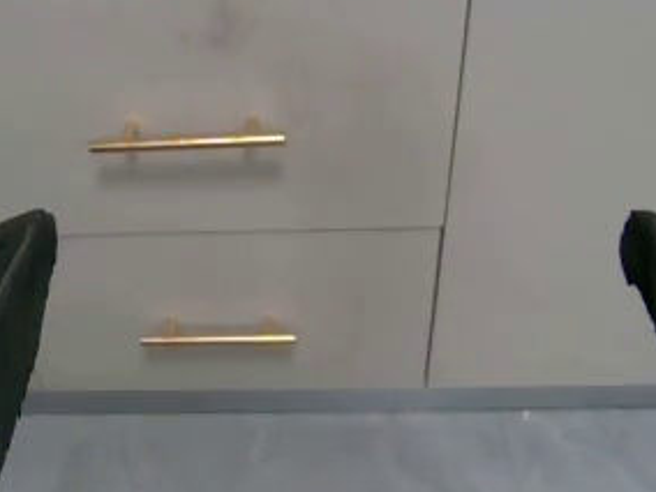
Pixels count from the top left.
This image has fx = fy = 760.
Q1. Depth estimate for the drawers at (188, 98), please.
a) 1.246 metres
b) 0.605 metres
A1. b

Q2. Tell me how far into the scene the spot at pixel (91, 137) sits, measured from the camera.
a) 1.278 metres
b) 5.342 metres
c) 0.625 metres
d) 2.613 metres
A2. c

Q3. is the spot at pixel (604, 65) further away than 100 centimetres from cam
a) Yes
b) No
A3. b

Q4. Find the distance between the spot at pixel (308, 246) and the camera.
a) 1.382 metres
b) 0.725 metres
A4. b

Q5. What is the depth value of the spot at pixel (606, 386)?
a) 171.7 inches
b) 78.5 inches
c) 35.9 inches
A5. c

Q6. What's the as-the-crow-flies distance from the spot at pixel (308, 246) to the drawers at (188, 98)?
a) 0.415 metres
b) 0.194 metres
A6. b

